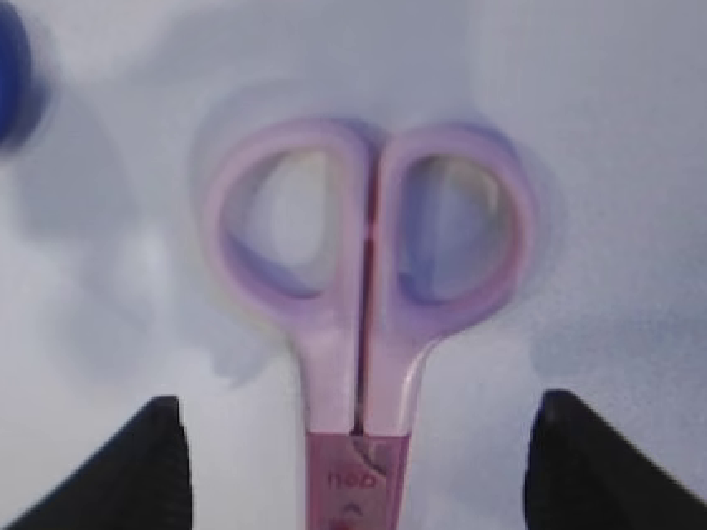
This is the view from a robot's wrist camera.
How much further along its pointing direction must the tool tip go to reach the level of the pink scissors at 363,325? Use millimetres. 19 mm in the pointing direction.
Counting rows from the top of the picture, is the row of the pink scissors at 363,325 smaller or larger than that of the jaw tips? The row number is smaller for the pink scissors at 363,325.
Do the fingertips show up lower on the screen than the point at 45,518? No.
